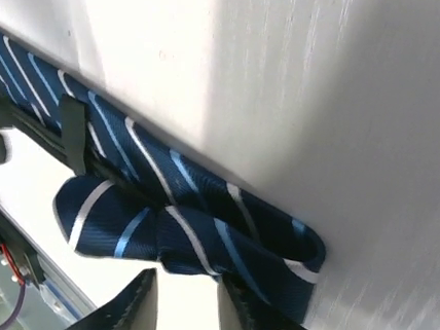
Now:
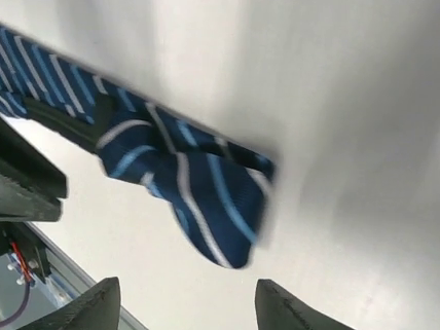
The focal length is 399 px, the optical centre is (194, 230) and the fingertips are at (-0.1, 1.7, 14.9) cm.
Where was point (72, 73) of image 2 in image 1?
[30, 62]
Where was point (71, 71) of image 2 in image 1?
[29, 60]
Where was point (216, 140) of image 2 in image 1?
[227, 186]
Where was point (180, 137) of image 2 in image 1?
[175, 175]
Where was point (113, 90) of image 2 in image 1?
[82, 93]
